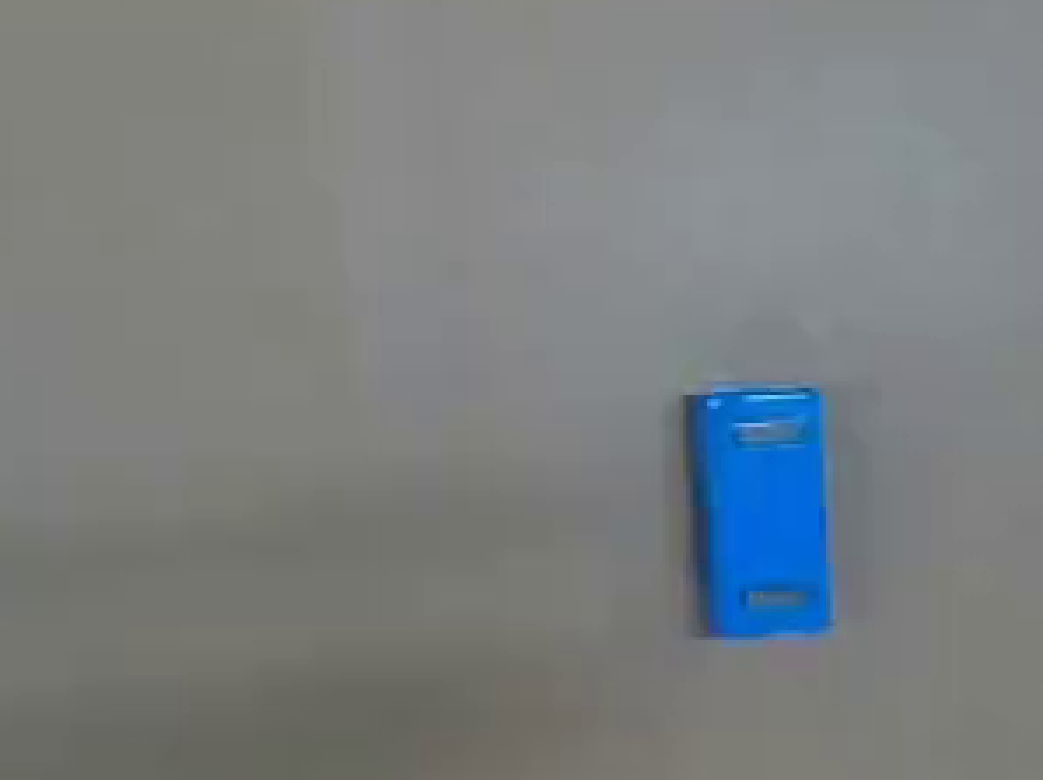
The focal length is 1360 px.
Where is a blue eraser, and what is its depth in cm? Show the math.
Position in the image: (754, 435)
Edge pixels: (755, 388), (765, 633)
Size in pixels = sqrt((765 - 755)**2 + (633 - 388)**2) = 245 px
Real size ~ 10.8 cm
Distance = focal length * real size / size in pixels = 1360 * 10.8 / 245 = 60.0 cm
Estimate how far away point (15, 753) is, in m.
0.61
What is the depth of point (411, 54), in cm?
59.1
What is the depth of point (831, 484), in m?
0.62
